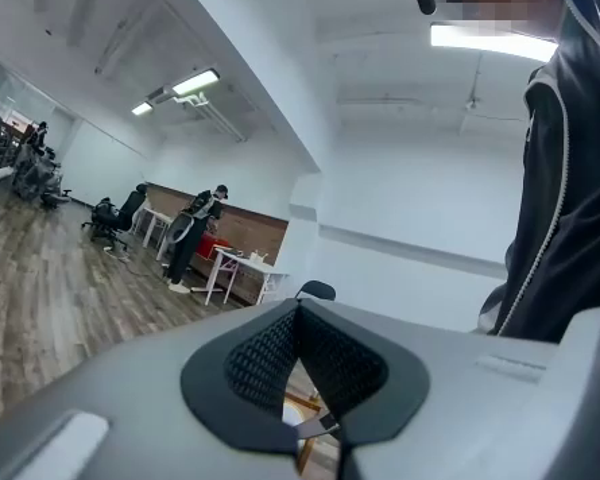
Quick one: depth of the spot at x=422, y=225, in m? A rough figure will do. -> approximately 2.11 m
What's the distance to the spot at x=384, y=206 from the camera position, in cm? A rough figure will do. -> approximately 231 cm
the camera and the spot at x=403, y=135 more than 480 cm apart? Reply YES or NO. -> NO
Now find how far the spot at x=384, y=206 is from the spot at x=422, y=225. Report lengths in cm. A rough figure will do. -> approximately 49 cm
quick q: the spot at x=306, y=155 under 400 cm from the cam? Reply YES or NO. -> YES
